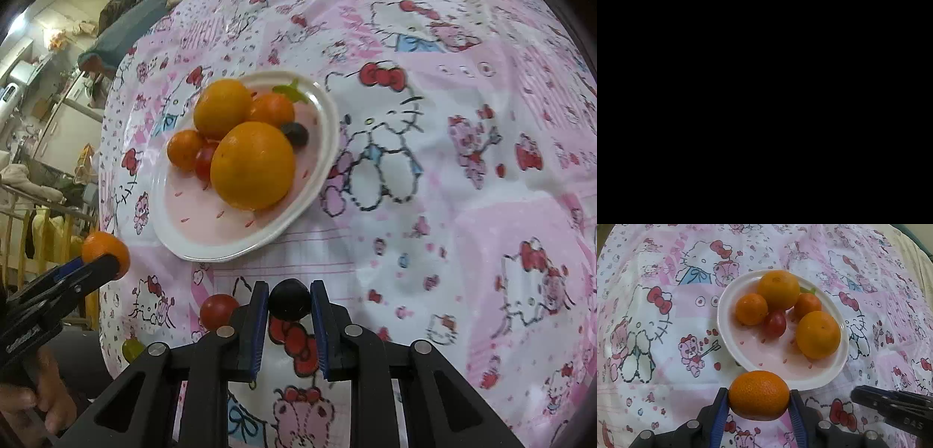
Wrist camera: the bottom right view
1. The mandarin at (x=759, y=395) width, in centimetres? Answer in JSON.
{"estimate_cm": 4}
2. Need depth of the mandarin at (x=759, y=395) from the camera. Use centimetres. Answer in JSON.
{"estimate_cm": 10}
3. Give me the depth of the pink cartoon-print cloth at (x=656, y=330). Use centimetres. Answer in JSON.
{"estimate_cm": 17}
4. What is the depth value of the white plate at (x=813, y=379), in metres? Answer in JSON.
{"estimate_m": 0.20}
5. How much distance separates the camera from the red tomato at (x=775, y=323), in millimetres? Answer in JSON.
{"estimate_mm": 212}
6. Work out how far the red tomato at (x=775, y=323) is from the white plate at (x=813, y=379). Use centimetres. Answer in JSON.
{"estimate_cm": 9}
